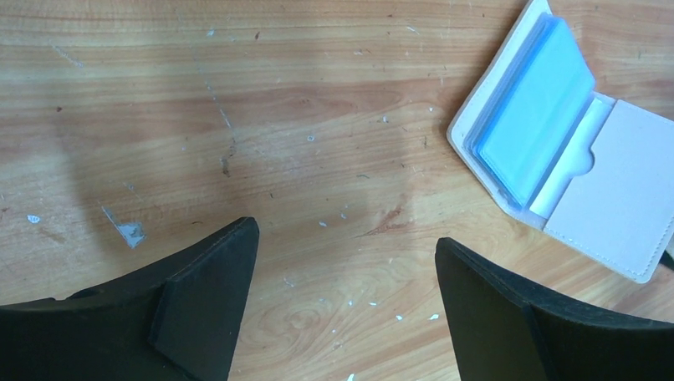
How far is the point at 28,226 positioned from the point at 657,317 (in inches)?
19.64

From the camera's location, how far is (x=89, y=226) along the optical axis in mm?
128

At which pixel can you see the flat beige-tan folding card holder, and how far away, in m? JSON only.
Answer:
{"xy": [630, 190], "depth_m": 0.203}

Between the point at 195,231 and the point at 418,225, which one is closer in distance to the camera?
the point at 195,231

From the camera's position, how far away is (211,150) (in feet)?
0.47

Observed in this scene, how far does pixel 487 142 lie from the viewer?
0.19 m

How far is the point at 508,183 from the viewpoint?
20.2cm

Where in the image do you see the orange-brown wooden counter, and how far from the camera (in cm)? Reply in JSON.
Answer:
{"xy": [233, 103], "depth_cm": 14.5}

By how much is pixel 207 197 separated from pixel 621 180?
0.743 ft

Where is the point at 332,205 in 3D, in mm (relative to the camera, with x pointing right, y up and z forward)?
(-2, -7, 171)

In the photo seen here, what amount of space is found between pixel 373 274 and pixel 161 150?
115 mm

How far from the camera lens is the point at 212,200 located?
0.480ft

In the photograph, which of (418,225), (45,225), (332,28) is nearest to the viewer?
(45,225)

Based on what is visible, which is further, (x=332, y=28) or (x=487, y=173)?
(x=487, y=173)

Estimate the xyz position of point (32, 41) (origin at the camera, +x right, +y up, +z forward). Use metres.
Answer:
(-0.096, 0.047, 0.115)

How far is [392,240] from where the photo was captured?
19.0 centimetres

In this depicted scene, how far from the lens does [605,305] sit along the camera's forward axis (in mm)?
301

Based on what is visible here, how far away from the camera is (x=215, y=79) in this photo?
141 mm

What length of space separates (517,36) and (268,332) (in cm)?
20.2
